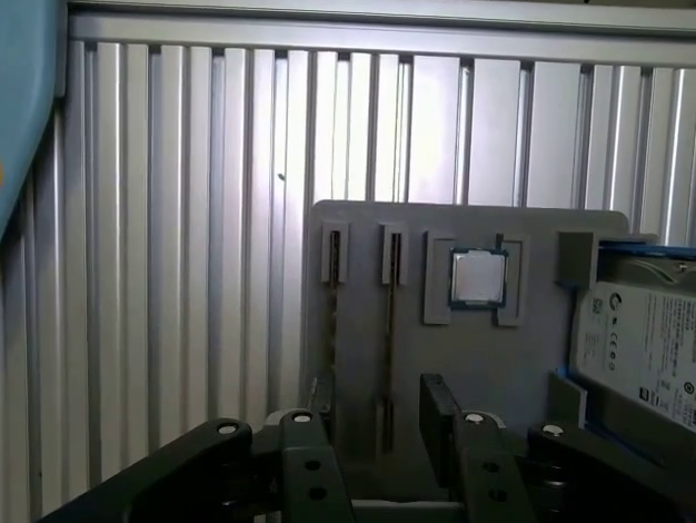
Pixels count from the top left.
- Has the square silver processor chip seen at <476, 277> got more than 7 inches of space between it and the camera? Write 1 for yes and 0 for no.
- 1
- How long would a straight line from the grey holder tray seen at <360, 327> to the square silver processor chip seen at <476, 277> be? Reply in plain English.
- About 3.1 inches.
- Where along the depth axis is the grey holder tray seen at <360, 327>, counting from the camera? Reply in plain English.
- That's 11.1 inches.
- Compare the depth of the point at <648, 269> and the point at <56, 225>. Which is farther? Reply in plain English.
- The point at <56, 225> is further.
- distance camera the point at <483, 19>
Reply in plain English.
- 10.9 inches from the camera.
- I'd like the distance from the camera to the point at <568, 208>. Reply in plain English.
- I'd say 11.3 inches.
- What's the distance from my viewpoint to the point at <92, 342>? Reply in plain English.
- It's 11.3 inches away.
